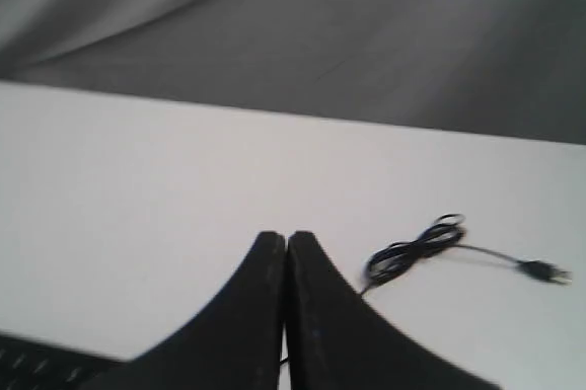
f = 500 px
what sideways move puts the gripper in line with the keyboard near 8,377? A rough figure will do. Close to 20 centimetres to the left.
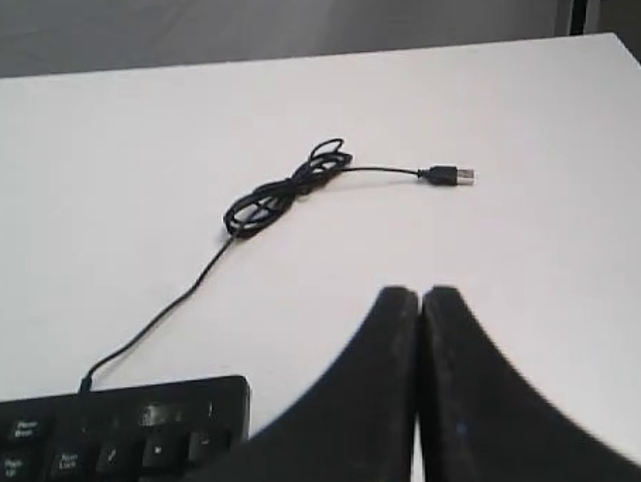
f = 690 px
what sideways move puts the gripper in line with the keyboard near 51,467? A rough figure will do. Close to 16 centimetres to the left.
